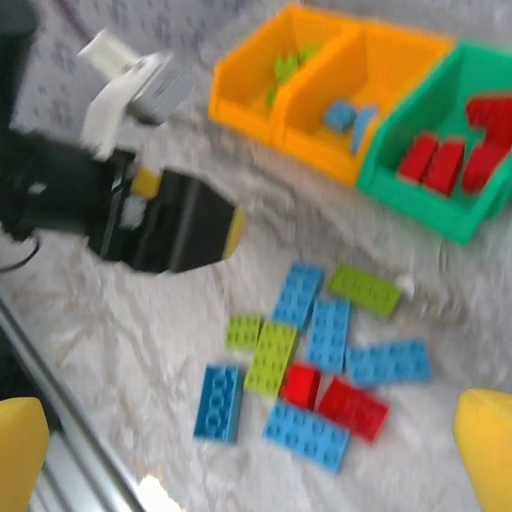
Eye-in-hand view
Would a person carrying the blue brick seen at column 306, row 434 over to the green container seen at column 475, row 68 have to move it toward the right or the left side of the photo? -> right
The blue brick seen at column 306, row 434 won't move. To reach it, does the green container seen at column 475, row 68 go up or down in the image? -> down
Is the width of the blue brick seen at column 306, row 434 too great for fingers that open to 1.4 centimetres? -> Yes.
